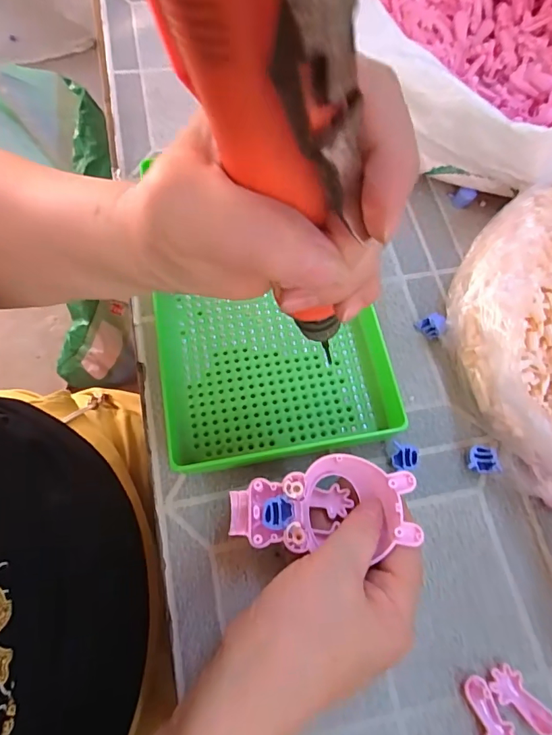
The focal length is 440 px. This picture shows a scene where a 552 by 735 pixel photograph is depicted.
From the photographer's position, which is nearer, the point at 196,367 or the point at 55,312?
the point at 196,367

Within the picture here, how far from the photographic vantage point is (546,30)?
44.2 cm

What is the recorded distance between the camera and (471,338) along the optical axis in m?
0.307

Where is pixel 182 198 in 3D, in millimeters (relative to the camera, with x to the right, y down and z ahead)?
(-27, -48, 129)

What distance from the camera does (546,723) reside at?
237mm

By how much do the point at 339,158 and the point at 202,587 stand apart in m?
0.250

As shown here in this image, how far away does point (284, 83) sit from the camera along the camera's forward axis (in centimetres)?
9.5

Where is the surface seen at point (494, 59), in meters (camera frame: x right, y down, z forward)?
(0.214, -0.301, 0.438)

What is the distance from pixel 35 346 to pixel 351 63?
120.3 cm

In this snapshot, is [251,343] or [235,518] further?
[251,343]

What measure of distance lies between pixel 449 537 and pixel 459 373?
4.49 inches

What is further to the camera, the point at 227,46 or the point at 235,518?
the point at 235,518

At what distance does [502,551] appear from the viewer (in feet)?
0.915

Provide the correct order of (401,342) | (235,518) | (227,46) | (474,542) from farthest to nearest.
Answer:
1. (401,342)
2. (474,542)
3. (235,518)
4. (227,46)

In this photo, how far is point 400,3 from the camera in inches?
17.51

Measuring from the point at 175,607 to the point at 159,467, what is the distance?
0.086m

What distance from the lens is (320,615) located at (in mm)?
197

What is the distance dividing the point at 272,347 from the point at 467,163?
8.43 inches

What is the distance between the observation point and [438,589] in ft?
0.885

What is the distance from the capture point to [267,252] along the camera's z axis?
131 mm

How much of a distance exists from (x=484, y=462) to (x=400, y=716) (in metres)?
0.157

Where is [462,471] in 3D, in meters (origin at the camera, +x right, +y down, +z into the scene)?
(0.127, 0.071, 0.298)

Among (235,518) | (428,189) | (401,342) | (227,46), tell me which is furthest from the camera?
(428,189)
